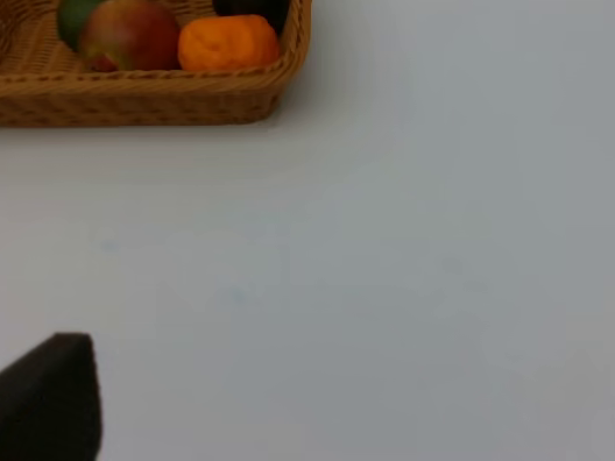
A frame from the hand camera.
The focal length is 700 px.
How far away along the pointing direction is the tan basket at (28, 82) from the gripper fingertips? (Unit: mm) 380 millimeters
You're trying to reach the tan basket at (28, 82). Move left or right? Left
